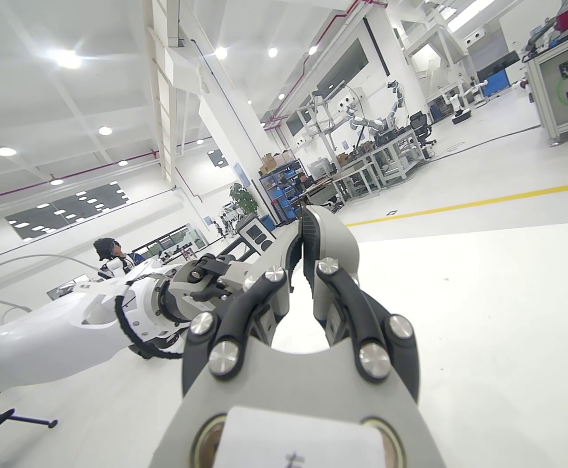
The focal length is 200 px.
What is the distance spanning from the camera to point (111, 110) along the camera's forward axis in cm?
482.6

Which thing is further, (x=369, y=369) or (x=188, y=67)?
(x=188, y=67)

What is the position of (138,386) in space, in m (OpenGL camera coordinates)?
(-1.630, -1.684, -1.983)

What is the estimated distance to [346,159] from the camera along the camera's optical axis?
14.790 feet

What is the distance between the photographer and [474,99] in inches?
213.77

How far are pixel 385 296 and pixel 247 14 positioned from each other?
581.1 centimetres

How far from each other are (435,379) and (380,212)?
2930mm

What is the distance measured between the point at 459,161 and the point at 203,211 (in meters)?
7.367

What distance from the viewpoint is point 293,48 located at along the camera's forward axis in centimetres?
547.4

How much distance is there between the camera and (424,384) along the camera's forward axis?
0.248 metres

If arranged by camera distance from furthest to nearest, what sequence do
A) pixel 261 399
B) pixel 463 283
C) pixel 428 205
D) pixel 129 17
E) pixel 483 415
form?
pixel 129 17, pixel 428 205, pixel 463 283, pixel 483 415, pixel 261 399

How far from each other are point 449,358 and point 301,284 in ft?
1.448

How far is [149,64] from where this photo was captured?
4023mm

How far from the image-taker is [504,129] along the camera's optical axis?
3248 millimetres

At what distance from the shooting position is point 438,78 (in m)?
5.310

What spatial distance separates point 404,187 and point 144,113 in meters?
6.759

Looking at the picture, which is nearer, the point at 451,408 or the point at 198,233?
the point at 451,408

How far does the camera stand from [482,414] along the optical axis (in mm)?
199

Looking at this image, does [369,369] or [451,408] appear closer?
[369,369]

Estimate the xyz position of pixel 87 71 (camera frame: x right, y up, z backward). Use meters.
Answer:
(-4.064, 2.815, -3.743)

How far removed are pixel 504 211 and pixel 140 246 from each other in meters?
8.316

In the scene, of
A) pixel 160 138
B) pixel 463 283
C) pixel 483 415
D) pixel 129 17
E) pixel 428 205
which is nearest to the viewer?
pixel 483 415

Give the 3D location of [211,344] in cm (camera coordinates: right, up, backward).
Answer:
(-3.5, -4.8, -7.6)
